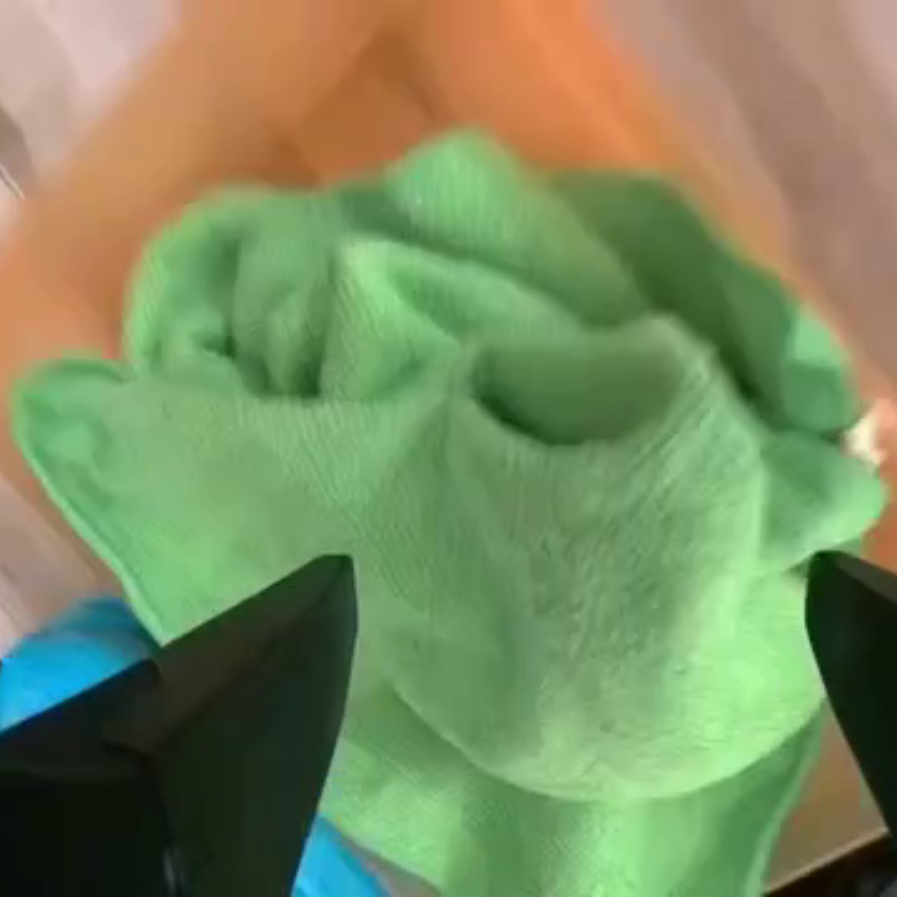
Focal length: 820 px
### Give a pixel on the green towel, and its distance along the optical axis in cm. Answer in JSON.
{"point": [526, 502], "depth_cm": 16}

